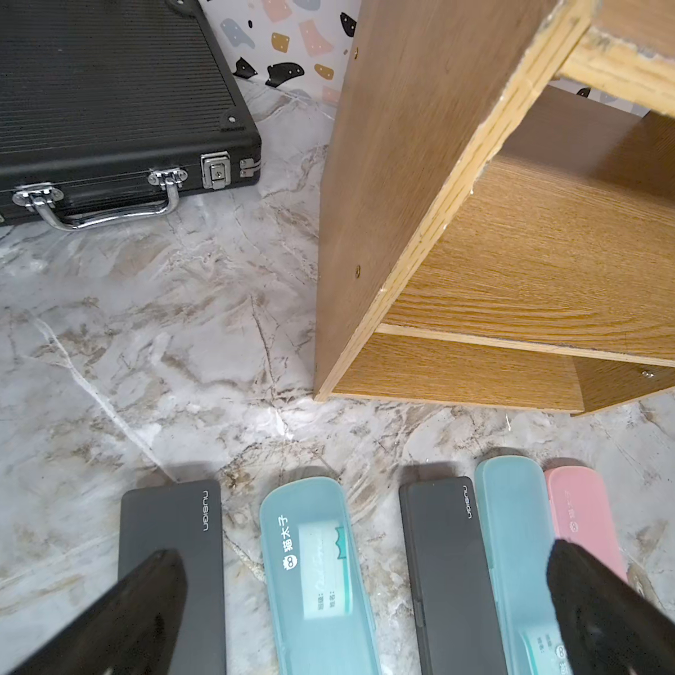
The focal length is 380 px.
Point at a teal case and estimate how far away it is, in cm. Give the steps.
Position in the image: (323, 615)
Opposite edges: (267, 588), (360, 574)
Apparent size = sqrt((360 - 267)^2 + (588 - 574)^2) = 94 px
Real size ≈ 7.3 cm
Distance from the camera = focal length * real size / apparent size = 380 * 7.3 / 94 = 29.5 cm
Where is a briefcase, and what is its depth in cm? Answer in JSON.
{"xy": [67, 113], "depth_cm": 32.7}
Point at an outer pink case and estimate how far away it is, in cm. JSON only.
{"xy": [574, 486], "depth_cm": 39.7}
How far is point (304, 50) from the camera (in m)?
0.474
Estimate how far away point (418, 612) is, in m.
0.313
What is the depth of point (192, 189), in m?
0.391
